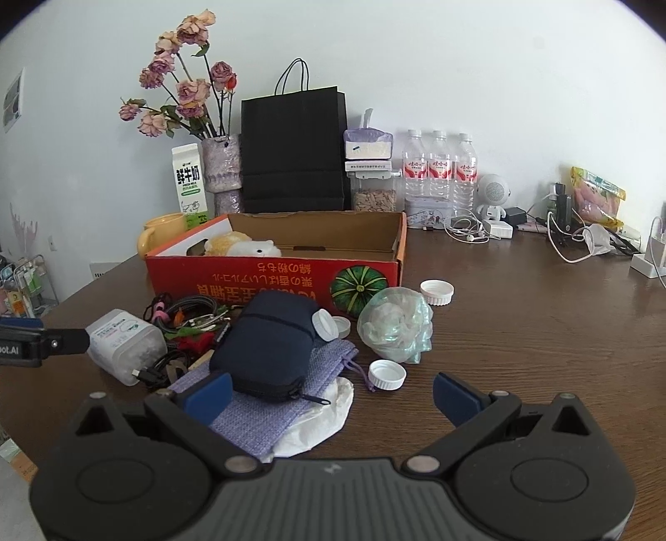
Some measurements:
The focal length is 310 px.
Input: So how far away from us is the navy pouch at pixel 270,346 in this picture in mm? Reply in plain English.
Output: 228 mm from the camera.
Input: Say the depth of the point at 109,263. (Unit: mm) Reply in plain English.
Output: That's 1090 mm.
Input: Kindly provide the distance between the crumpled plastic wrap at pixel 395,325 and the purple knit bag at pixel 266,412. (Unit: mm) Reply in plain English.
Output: Roughly 119 mm.
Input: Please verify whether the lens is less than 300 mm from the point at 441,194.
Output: No.
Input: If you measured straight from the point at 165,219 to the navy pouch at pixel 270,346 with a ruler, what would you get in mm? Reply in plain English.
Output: That's roughly 543 mm.
